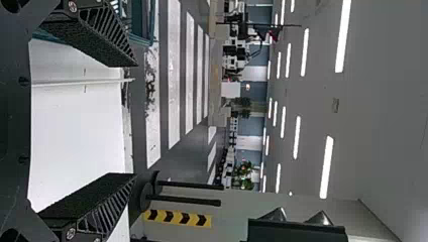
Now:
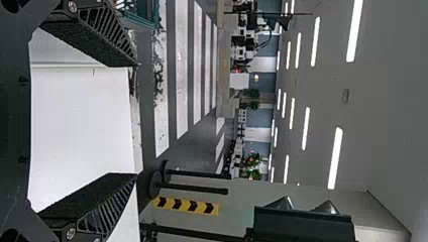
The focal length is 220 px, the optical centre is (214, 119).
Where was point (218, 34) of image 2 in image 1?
[210, 44]
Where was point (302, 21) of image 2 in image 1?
[291, 33]
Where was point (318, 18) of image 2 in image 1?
[307, 30]
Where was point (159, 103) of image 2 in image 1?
[151, 113]
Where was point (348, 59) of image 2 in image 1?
[337, 69]
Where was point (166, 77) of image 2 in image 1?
[157, 86]
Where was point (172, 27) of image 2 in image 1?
[164, 38]
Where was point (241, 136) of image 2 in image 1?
[233, 145]
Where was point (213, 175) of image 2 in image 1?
[205, 186]
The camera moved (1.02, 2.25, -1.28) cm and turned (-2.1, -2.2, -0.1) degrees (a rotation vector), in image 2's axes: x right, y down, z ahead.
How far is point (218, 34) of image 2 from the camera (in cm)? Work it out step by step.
In image 1: (210, 44)
Lens distortion: small
Corrected for the turn = (210, 44) rotated by (2.1, 2.2, 0.1) degrees = (219, 35)
Parallax in x = 219 - 218 = 1 px, too small to triangulate
Depth ≈ 623.9 cm
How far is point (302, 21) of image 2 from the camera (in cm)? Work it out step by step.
In image 1: (291, 33)
Lens distortion: small
Corrected for the turn = (291, 33) rotated by (2.1, 2.2, 0.1) degrees = (302, 22)
Parallax in y = 22 - 21 = 1 px, too small to triangulate
Depth ≈ 755.5 cm
